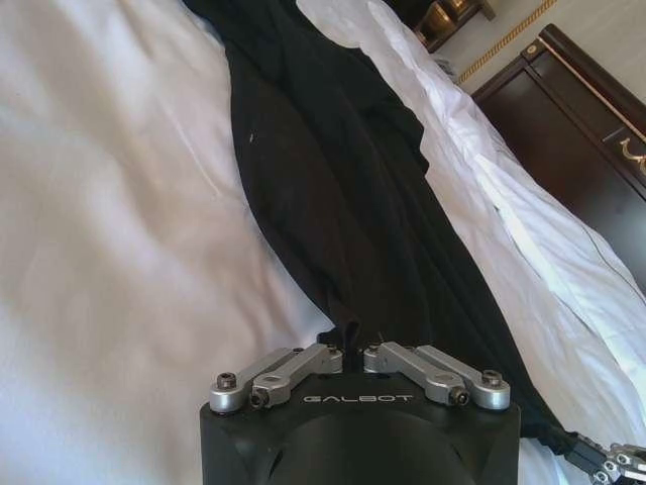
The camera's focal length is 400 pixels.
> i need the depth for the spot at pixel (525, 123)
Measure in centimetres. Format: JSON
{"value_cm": 203.9}
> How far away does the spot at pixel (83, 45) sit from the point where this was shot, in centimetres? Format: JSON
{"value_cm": 22.8}
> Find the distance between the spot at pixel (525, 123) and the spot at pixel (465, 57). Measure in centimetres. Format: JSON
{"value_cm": 71.0}
